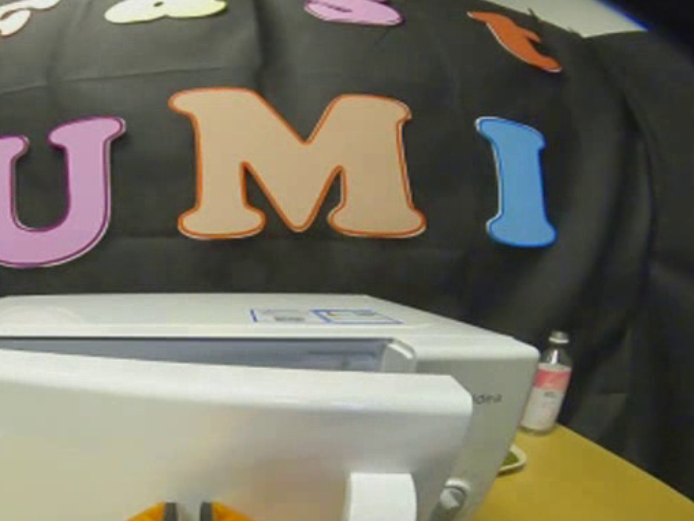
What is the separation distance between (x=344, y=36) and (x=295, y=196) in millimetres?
343

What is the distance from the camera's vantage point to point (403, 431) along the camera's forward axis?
132 millimetres

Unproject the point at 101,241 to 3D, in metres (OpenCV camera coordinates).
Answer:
(-0.337, -0.042, 0.542)

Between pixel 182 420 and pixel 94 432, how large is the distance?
3.5 cm

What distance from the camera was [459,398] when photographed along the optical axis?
0.454 ft

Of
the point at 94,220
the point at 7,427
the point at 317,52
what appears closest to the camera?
the point at 7,427

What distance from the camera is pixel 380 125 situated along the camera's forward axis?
64.0 centimetres

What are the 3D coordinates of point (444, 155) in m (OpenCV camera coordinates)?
(0.167, -0.192, 0.677)

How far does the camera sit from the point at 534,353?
21.2cm

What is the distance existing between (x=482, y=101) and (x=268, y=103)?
0.37m

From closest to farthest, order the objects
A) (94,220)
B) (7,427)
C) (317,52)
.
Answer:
(7,427)
(94,220)
(317,52)

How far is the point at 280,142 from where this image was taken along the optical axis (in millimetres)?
597

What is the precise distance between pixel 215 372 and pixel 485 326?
2.024 ft

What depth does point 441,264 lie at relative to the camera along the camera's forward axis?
0.68m

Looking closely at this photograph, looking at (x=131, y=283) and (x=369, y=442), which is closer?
(x=369, y=442)

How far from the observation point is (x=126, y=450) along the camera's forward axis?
0.12m

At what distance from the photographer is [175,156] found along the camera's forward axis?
1.855ft

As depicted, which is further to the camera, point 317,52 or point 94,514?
point 317,52

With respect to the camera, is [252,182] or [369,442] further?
[252,182]

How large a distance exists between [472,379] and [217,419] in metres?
0.13

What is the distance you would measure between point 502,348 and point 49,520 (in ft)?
0.77

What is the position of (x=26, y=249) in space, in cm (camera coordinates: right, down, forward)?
(-46.3, -4.0, 52.0)

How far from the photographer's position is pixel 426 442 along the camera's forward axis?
5.30 inches
